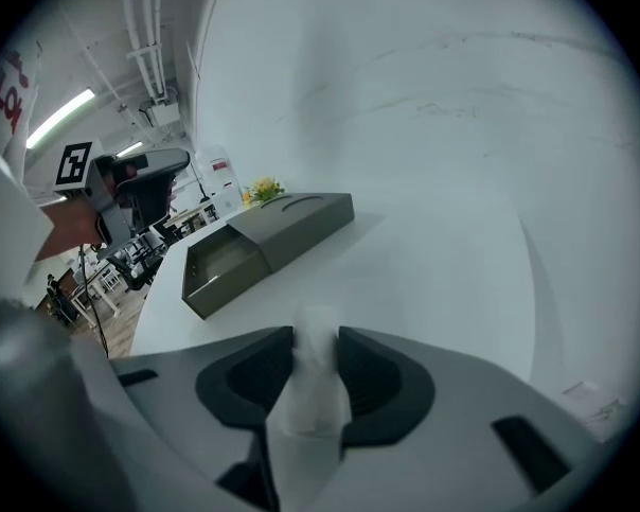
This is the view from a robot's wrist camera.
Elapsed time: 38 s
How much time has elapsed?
38 seconds have elapsed.
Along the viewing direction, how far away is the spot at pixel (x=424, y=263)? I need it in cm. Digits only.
17.2
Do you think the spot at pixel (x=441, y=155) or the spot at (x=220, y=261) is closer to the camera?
spot at pixel (x=441, y=155)
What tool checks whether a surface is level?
A spirit level
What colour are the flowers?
The flowers are yellow.
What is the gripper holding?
It seems to have something whitish and translucent between its fingers, but it's too blurry to name.
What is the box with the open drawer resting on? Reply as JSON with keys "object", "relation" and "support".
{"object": "box with open drawer", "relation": "on", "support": "white table"}
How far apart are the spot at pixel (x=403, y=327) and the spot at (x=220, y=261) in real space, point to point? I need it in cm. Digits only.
34.2
